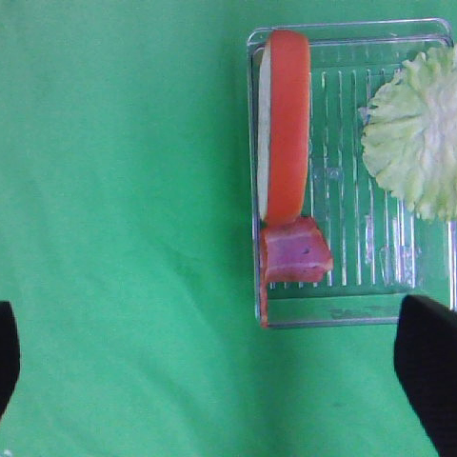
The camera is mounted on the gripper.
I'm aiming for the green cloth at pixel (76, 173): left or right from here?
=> left
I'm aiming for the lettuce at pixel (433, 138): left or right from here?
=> right
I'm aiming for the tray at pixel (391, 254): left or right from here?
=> right
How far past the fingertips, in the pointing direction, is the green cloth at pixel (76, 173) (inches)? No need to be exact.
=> 9 in
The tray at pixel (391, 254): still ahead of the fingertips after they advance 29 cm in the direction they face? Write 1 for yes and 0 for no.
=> 0
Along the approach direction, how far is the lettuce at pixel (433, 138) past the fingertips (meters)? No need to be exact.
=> 0.22 m
